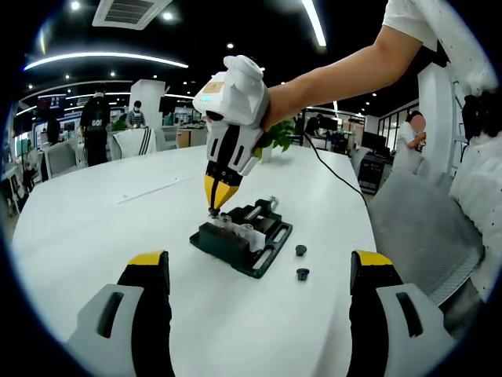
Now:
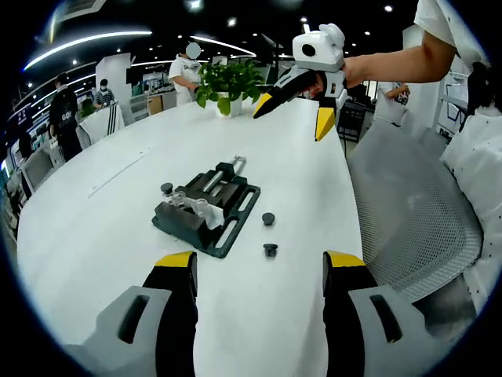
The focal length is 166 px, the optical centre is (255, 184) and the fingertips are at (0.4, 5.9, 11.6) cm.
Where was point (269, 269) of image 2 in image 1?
[300, 290]
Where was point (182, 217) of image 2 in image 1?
[226, 238]
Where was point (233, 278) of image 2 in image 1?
[268, 296]
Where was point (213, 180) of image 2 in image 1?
[253, 212]
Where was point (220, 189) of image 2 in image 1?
[257, 222]
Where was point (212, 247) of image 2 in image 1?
[250, 268]
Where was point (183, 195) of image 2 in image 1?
[228, 219]
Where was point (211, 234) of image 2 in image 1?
[251, 256]
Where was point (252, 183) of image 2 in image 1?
[285, 221]
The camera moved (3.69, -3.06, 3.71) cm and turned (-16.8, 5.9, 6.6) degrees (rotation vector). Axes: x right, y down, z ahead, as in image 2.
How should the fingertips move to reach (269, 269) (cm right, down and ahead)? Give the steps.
Match in image 1: (300, 290)
Lens distortion: too large to triangulate
Estimated depth ≈ 19.5 cm
Right of the camera ≈ 1.7 cm
Down from the camera ≈ 11.0 cm
Offset = (right, down, depth) - fingertips = (1.7, 11.0, 19.5) - (0.4, 5.9, 11.6) = (1.3, 5.1, 7.9) cm
Between the fingers? no
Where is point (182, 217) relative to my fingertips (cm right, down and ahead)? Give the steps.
Match in image 1: (226, 238)
Lens distortion: too large to triangulate
Estimated depth ≈ 19.7 cm
Right of the camera ≈ -9.5 cm
Down from the camera ≈ 4.3 cm
Offset = (right, down, depth) - fingertips = (-9.5, 4.3, 19.7) - (0.4, 5.9, 11.6) = (-9.9, -1.6, 8.1) cm
Between the fingers? no
